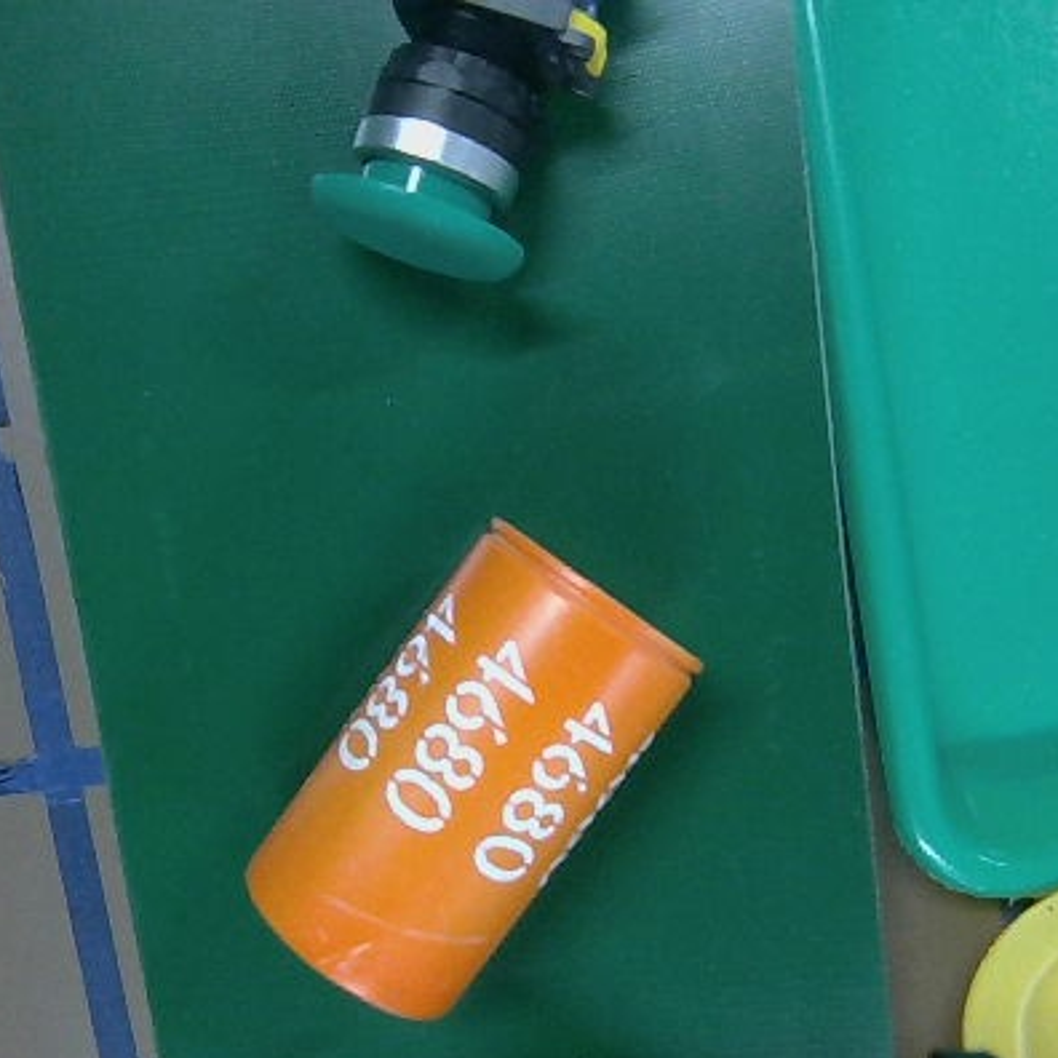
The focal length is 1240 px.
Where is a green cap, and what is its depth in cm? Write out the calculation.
Location: (404, 212)
Edges: (312, 180), (523, 250)
Size in pixels = √((523 − 312)² + (250 − 180)²) = 222 px
True size ≈ 3.8 cm
Distance from the camera = focal length × true size ÷ size in pixels = 1240 × 3.8 ÷ 222 = 21.2 cm
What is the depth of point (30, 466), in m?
0.306
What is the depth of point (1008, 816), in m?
0.303
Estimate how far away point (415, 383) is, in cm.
23.3
